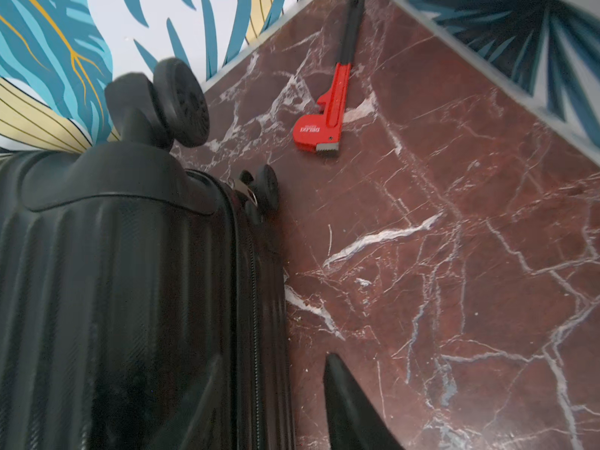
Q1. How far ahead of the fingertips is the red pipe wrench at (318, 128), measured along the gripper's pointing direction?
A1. 26.0 centimeters

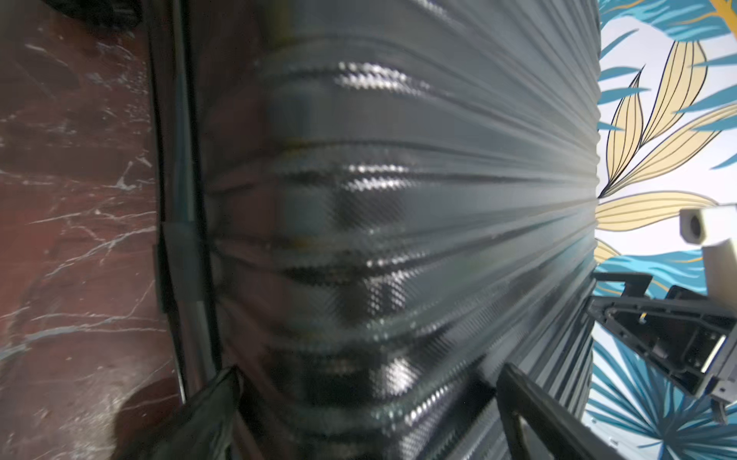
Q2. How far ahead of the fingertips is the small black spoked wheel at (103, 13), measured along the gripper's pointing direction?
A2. 16.4 centimeters

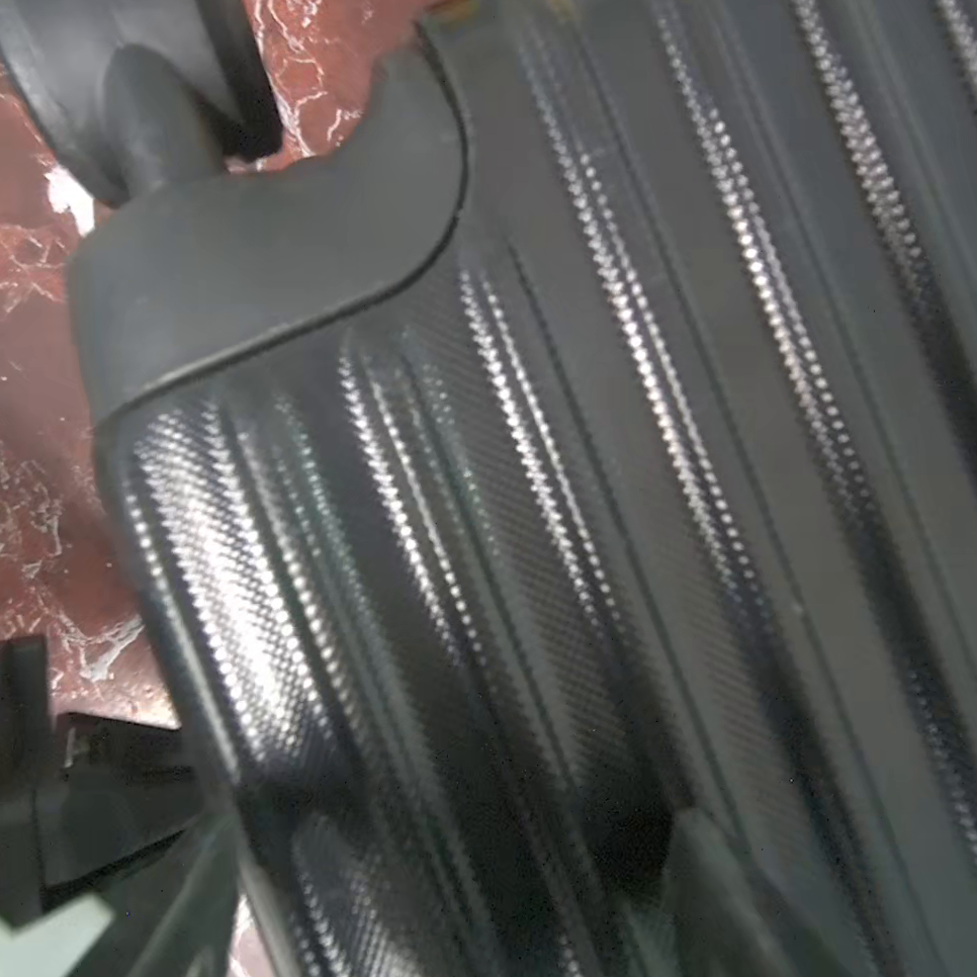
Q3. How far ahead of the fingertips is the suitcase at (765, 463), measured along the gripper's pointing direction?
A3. 2.3 centimeters

